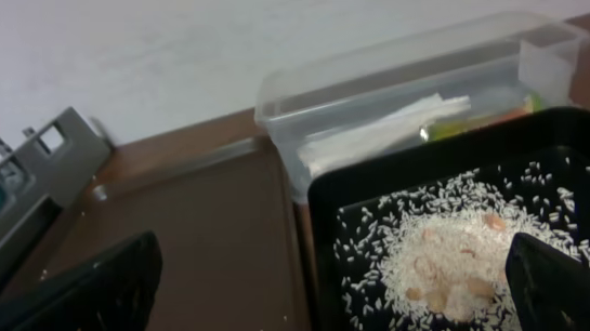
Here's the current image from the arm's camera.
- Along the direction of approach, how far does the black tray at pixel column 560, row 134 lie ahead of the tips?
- approx. 24.0 cm
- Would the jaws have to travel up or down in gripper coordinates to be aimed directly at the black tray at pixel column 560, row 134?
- down
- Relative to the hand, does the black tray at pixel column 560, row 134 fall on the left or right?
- right
